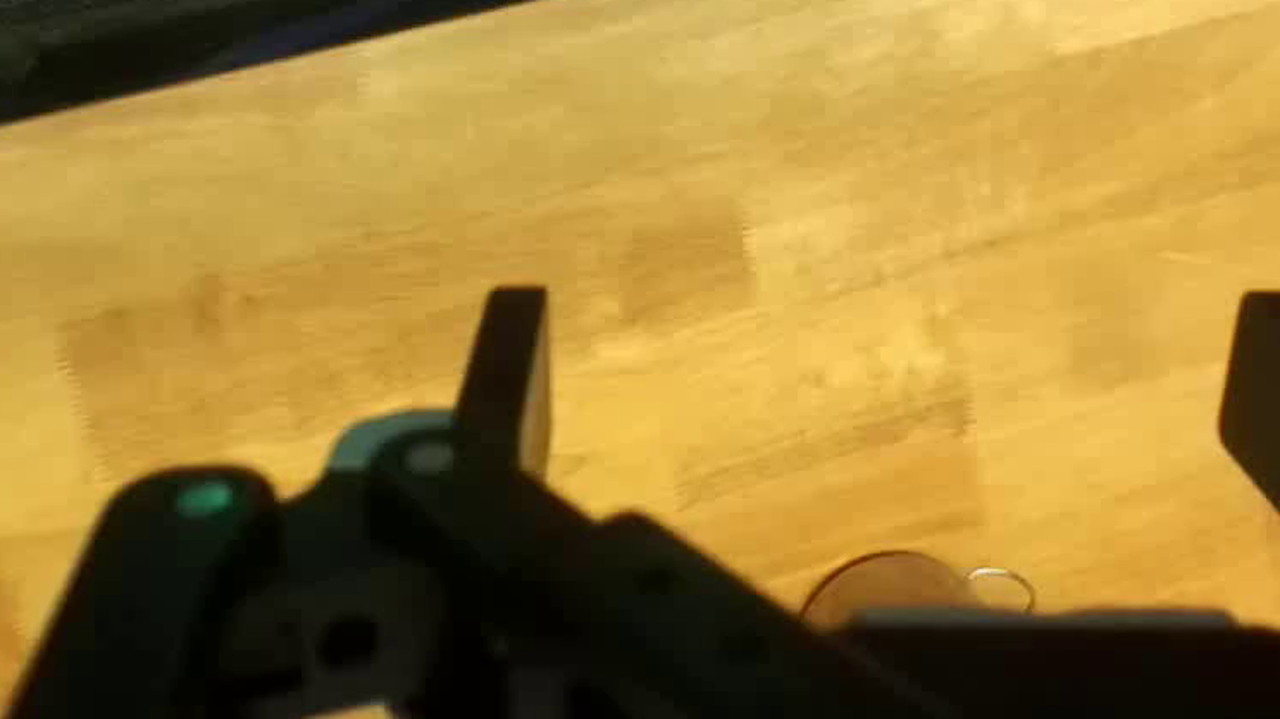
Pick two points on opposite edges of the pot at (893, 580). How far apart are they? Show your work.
Actual size ≈ 9.6 cm
Opposite edges: (808, 595), (1019, 575)
Size in pixels = √((1019 − 808)² + (595 − 575)²) = 212 px
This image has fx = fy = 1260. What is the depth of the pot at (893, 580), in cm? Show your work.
Depth = focal length × actual size / size in pixels = 1260 × 9.6 / 212 = 57.1 cm
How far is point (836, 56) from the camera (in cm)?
50.6
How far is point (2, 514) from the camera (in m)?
0.493
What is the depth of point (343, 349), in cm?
49.9
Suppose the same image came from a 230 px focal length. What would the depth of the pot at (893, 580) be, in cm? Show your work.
Depth = focal length × actual size / size in pixels = 230 × 9.6 / 212 = 10.4 cm
